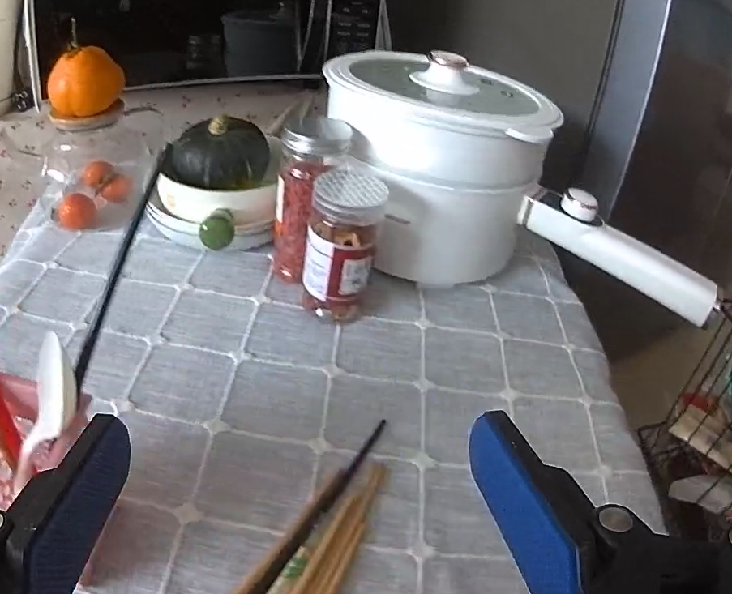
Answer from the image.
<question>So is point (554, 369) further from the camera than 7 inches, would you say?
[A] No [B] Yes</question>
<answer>B</answer>
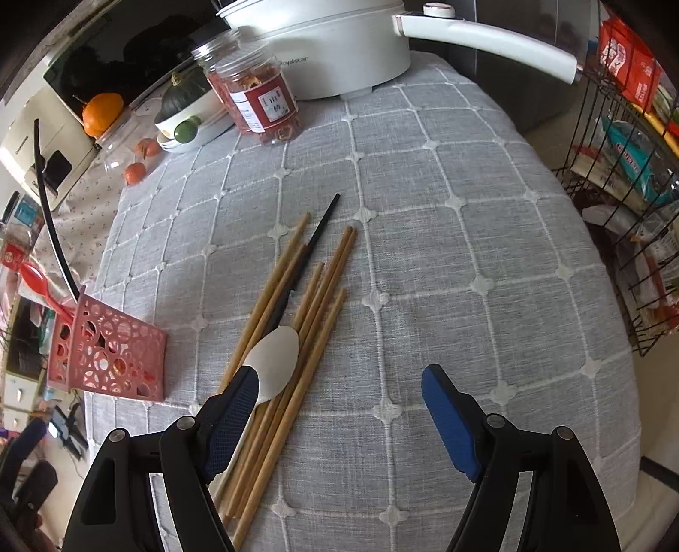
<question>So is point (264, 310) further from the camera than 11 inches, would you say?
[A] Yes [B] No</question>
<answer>B</answer>
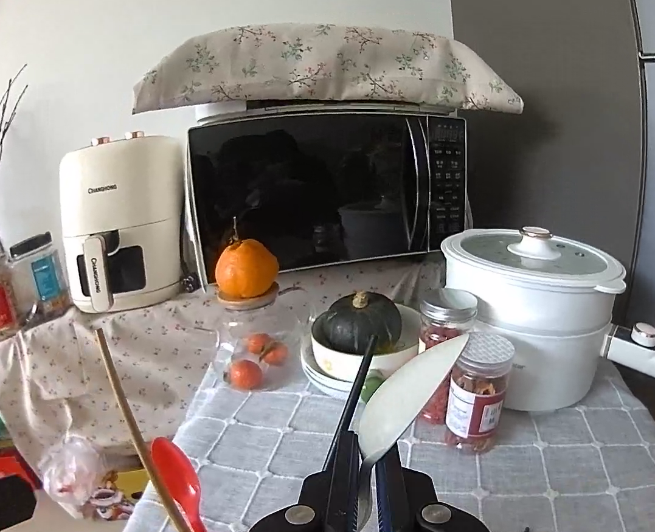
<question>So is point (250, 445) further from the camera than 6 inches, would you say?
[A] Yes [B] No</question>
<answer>A</answer>
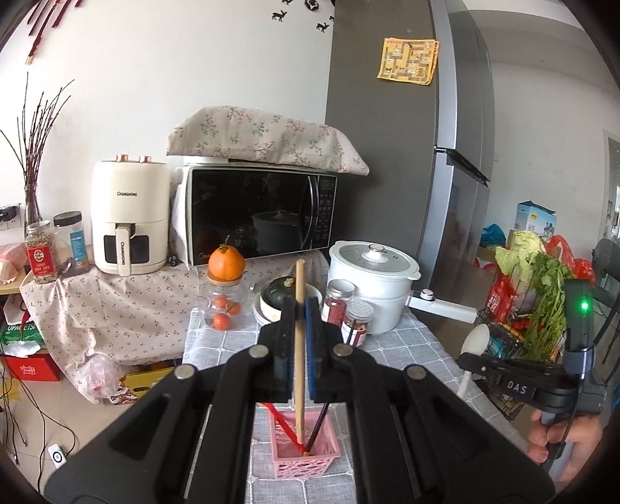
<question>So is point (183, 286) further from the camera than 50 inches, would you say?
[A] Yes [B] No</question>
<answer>B</answer>
